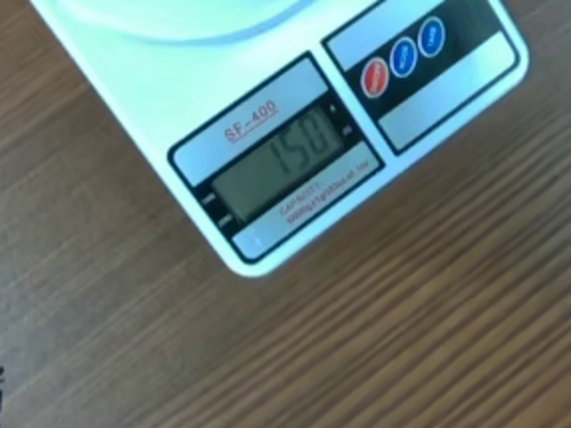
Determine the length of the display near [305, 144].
Approx. 5.1 cm
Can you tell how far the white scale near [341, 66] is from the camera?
Approx. 25.3 cm
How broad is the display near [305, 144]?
Approx. 2.0 cm
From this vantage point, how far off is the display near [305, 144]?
Approx. 25.3 cm
